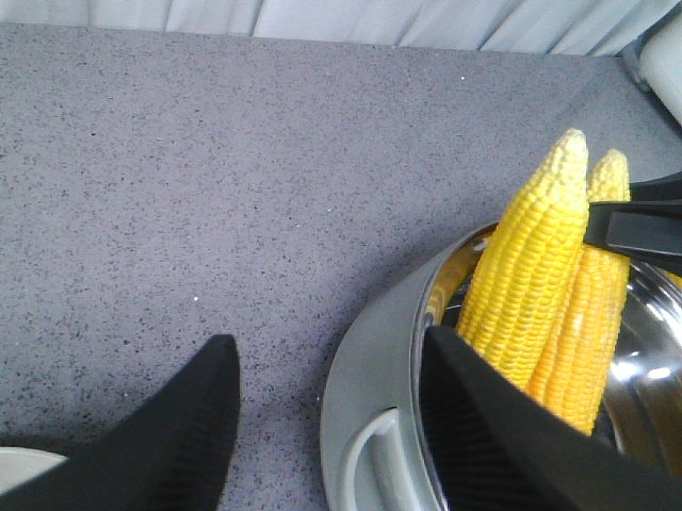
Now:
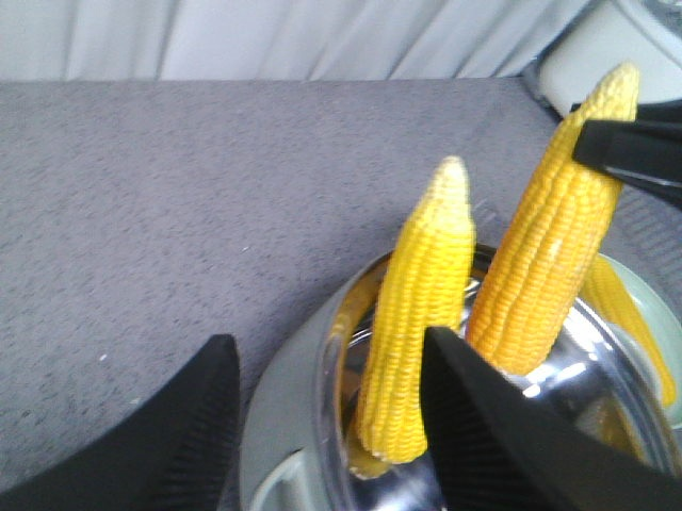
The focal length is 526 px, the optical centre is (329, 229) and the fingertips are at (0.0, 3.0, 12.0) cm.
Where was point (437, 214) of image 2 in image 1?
[552, 189]
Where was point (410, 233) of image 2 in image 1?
[521, 206]
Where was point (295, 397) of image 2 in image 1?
[388, 357]
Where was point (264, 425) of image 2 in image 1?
[351, 382]
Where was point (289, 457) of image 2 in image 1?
[383, 413]
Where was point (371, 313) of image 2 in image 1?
[466, 285]
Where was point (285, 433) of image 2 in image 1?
[376, 391]
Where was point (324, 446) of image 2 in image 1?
[419, 409]
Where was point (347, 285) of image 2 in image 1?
[445, 254]
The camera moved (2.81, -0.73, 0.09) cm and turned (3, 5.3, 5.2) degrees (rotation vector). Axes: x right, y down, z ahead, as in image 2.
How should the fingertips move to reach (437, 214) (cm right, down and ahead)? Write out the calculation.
Match in image 1: (552, 189)
Lens distortion: small
Without the rotation = (552, 189) rotated by (-3, -5.3, -5.2) degrees = (493, 200)
Shift in x = 493 - 437 = 56 px
Pixels from centre = 493 - 329 = 164 px
Depth = (focal length * move right - pixels from centre * move ahead) / shift = (526 * 2.81 - 164 * 0.09) / 56 = (1478.06 - 14.76) / 56 = 1463.3 / 56 = 26.1 cm
Right of the camera = (x - centre x) * depth / focal length = (437 - 329) * 26.1 / 526 = 5.4 cm
Down from the camera = (y - centre y) * depth / focal length = (214 - 229) * 26.1 / 526 = -0.7 cm
From the fingertips = (right, down, depth) - fingertips = (5.4, -0.7, 26.1) - (0.0, 3.0, 12.0) = (5.4, -3.7, 14.1) cm
If I closed now, would that point be between the fingertips? no
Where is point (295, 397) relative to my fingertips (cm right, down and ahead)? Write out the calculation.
Match in image 1: (388, 357)
Lens distortion: small
Without the rotation = (388, 357) rotated by (-3, -5.3, -5.2) degrees = (352, 382)
Shift in x = 352 - 295 = 57 px
Pixels from centre = 352 - 329 = 23 px
Depth = (focal length * move right - pixels from centre * move ahead) / shift = (526 * 2.81 - 23 * 0.09) / 57 = (1478.06 - 2.07) / 57 = 1475.99 / 57 = 25.9 cm
Right of the camera = (x - centre x) * depth / focal length = (295 - 329) * 25.9 / 526 = -1.7 cm
Down from the camera = (y - centre y) * depth / focal length = (397 - 229) * 25.9 / 526 = 8.3 cm
From the fingertips = (right, down, depth) - fingertips = (-1.7, 8.3, 25.9) - (0.0, 3.0, 12.0) = (-1.7, 5.3, 13.9) cm
If I closed now, would that point be between the fingertips? no
